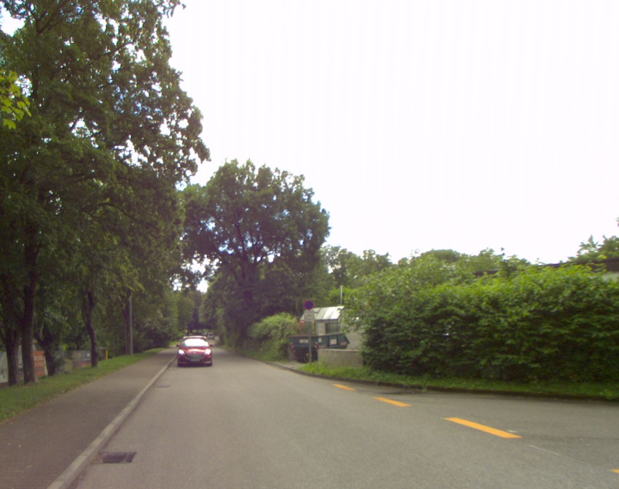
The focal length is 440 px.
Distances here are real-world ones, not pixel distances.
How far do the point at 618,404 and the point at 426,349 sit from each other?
13.3 ft

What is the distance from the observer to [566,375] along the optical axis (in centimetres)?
1167

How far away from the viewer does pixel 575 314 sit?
11.7 metres

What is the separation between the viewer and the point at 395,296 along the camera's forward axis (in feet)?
50.3

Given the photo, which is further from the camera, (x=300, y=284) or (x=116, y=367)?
(x=300, y=284)

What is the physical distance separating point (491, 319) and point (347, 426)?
603 centimetres

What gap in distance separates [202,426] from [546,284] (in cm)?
906

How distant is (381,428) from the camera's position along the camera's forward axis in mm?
7735

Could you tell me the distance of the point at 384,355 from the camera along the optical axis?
14.1 m

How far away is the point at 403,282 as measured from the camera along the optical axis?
14400 millimetres

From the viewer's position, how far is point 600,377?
11.5 meters

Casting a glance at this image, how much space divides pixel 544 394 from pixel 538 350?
102 cm

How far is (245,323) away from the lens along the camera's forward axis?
40.9m

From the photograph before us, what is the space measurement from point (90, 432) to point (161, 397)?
4.85 m

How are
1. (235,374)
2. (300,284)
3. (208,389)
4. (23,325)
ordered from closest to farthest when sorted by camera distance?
1. (23,325)
2. (208,389)
3. (235,374)
4. (300,284)

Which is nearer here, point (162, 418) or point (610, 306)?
point (162, 418)

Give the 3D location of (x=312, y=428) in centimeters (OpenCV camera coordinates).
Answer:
(6, 318, 751)

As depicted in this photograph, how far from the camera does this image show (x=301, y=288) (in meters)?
40.5

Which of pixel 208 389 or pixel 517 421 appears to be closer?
pixel 517 421

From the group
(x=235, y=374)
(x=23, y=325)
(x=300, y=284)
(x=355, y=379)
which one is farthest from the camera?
(x=300, y=284)

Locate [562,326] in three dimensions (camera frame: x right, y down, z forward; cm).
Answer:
(552, 199, 1167)

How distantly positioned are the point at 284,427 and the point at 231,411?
6.37 feet

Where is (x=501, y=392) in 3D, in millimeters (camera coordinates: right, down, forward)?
(4522, 3670, 11786)
